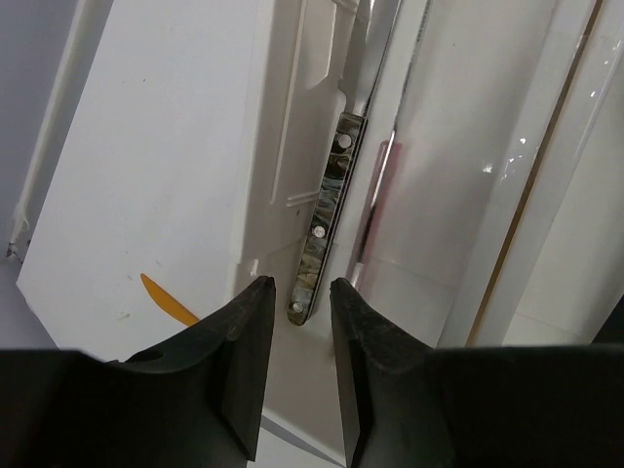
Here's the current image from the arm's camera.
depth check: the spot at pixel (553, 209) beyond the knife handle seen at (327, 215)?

no

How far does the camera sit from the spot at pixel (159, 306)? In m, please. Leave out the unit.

0.29

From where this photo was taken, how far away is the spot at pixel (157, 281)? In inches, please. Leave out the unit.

11

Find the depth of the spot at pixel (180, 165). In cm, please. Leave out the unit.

25

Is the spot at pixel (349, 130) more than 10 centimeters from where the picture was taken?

yes

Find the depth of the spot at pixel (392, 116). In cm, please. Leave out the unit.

17

